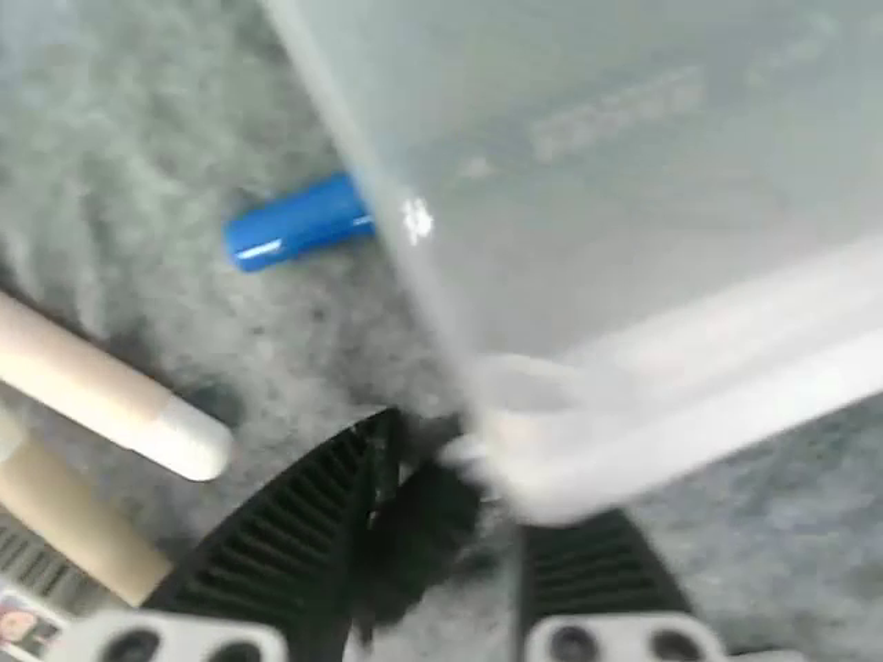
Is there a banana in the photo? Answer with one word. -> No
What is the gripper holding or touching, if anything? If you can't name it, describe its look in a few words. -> A translucent whitish plastic object
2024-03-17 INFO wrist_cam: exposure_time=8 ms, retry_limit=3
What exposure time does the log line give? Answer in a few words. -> 8 ms
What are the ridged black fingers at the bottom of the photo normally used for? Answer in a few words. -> Gripping objects
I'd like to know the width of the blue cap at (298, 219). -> Somewhere near 0.4 inches.
